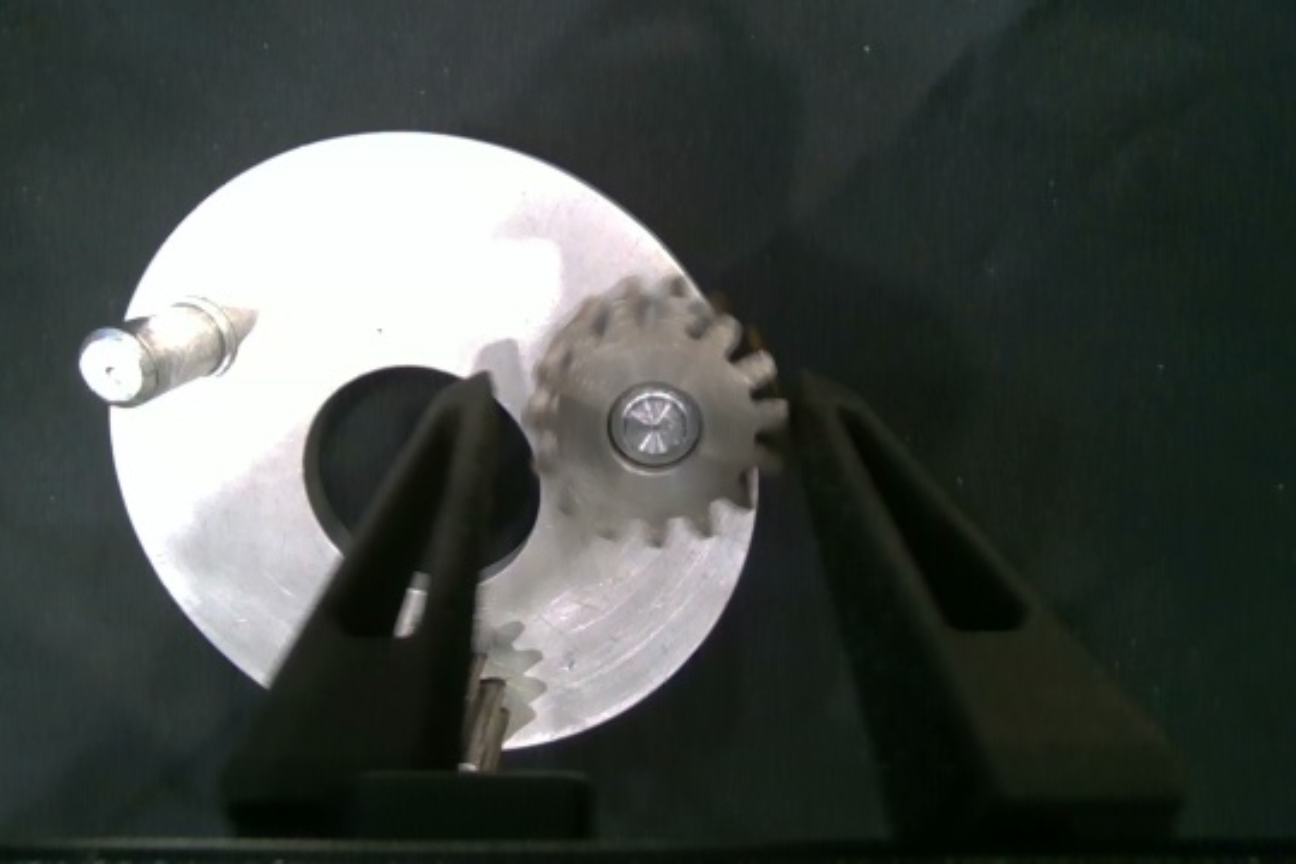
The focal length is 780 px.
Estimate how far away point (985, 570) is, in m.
0.082
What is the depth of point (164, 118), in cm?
15.2
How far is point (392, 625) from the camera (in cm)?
8.4
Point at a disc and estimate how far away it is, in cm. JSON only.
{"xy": [411, 250], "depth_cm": 14.5}
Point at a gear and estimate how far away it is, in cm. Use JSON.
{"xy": [651, 418], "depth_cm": 11.4}
